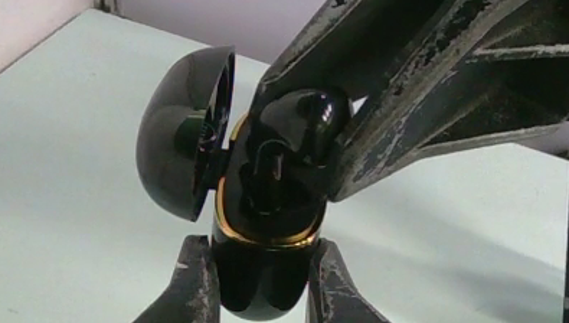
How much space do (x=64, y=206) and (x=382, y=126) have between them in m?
0.58

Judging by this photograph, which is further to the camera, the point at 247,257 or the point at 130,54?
the point at 130,54

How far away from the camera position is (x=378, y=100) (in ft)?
0.35

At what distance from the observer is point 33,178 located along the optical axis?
2.139 feet

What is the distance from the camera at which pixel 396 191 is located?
2.314 ft

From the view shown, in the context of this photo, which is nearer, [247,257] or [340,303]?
[340,303]

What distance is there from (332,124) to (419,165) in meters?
0.66

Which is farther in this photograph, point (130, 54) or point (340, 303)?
point (130, 54)

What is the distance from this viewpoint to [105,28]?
884 mm

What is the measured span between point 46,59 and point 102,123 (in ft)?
0.50

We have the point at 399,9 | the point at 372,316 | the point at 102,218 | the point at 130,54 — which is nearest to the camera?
the point at 372,316

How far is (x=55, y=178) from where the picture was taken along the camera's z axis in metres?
0.66

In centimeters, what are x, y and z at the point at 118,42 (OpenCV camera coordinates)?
(-22.9, -16.4, 85.9)

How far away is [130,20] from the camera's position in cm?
97.0

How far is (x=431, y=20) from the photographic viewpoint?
0.11 m

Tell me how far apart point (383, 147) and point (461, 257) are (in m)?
0.56

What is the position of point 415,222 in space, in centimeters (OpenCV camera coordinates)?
(14.2, 6.7, 67.3)

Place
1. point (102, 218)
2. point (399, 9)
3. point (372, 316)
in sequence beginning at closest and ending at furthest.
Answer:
point (372, 316), point (399, 9), point (102, 218)

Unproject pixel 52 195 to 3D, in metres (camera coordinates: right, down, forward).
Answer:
(-0.240, 0.035, 0.637)

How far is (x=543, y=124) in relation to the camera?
0.15 m

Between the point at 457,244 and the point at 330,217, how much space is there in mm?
137

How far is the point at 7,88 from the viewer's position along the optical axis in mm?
756

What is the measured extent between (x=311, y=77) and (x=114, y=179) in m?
0.58
